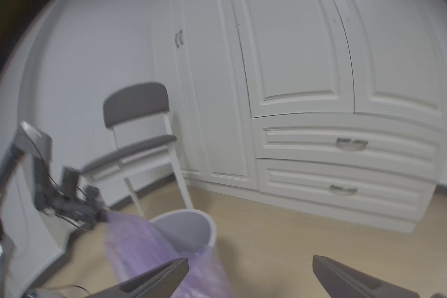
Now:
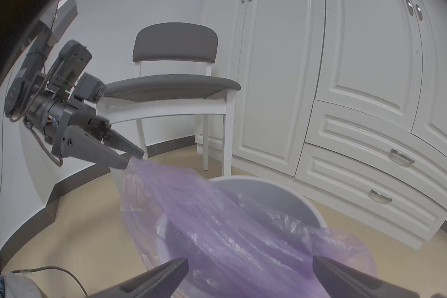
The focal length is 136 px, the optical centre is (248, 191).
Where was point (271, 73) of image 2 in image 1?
[214, 106]
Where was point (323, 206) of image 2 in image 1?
[292, 211]
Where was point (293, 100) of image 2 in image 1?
[236, 124]
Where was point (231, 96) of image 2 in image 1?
[171, 147]
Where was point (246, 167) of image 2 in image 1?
[221, 190]
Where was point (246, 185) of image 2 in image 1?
[182, 216]
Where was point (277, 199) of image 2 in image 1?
[202, 223]
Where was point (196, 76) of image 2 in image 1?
[139, 144]
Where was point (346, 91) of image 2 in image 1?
[275, 99]
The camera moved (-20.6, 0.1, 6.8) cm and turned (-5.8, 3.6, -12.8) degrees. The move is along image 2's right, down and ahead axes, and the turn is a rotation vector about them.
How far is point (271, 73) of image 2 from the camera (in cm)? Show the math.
Same point in image 1: (214, 106)
Lens distortion: too large to triangulate
Estimated depth ≈ 48.1 cm
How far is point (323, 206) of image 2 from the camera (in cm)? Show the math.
Same point in image 1: (292, 211)
Lens distortion: too large to triangulate
Estimated depth ≈ 61.1 cm
